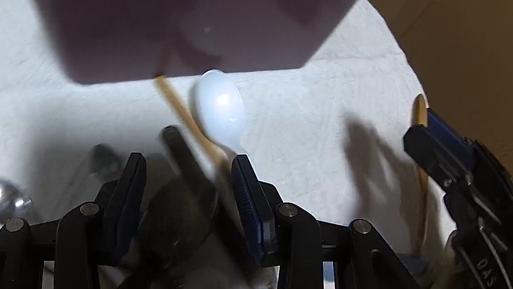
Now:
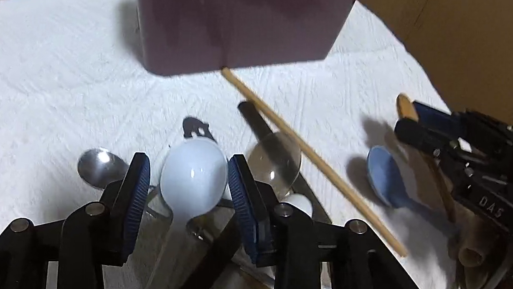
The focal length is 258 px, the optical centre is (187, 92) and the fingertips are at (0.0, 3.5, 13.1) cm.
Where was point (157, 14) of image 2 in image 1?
[58, 11]
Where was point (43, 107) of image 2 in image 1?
out of view
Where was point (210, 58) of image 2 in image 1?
[143, 63]
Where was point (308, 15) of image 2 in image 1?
[291, 9]
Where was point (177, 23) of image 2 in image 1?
[96, 18]
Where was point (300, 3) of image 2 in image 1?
out of view
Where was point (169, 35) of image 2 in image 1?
[85, 34]
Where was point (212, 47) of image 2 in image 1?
[148, 49]
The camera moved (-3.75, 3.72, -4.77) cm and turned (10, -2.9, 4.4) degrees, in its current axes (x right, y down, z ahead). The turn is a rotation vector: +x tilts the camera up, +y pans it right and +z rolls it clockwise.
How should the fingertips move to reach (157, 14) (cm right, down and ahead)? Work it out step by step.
In image 1: (58, 11)
Lens distortion: too large to triangulate
Estimated depth ≈ 15.2 cm
Right of the camera = (x − centre x) × depth ÷ focal length = (157 − 187) × 15.2 ÷ 258 = -1.8 cm
Down from the camera = (y − centre y) × depth ÷ focal length = (14 − 92) × 15.2 ÷ 258 = -4.6 cm
Offset = (right, down, depth) − fingertips = (-1.8, -4.6, 15.2) − (0.0, 3.5, 13.1) = (-1.8, -8.1, 2.1) cm
Between the fingers? no
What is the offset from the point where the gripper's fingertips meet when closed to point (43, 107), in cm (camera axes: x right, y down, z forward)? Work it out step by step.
In image 1: out of view, so can't triangulate
Estimated depth ≈ 16.8 cm
Right of the camera ≈ -10.6 cm
Down from the camera ≈ 1.1 cm
Offset = (right, down, depth) − fingertips = (-10.6, 1.1, 16.8) − (0.0, 3.5, 13.1) = (-10.6, -2.4, 3.7) cm
Between the fingers? no
